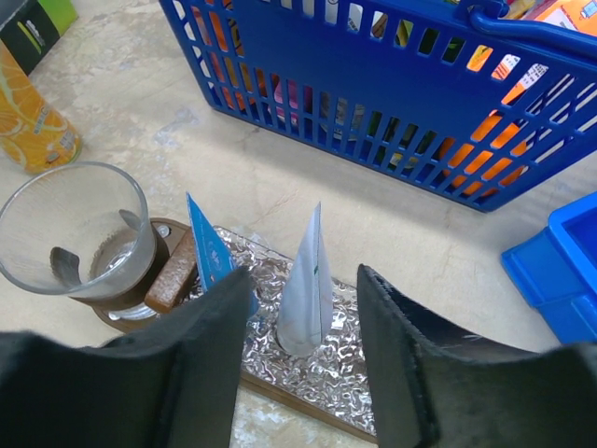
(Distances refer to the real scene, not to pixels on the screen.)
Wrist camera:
How far apart, point to point, are point [385, 75] and point [544, 405]?
Answer:
26.0 centimeters
Is point [385, 75] out past 12 centimeters from the camera? Answer yes or no.
Answer:
Yes.
Relative to the camera, is point [177, 240] nearer than point [309, 152]? Answer yes or no.
Answer:
Yes.
Judge whether point [544, 405] lies more than 2 centimeters away from the camera. Answer yes or no.
Answer:
Yes.
distance camera point [573, 304]
Answer:
I'd say 27.7 centimeters.
Looking at this photo, what's the depth of point [173, 30]?
Answer:
Close to 31.4 centimeters.
Work out how far point [425, 241] is from the camera's viewpoint.
Answer:
I'd say 35.7 centimeters.
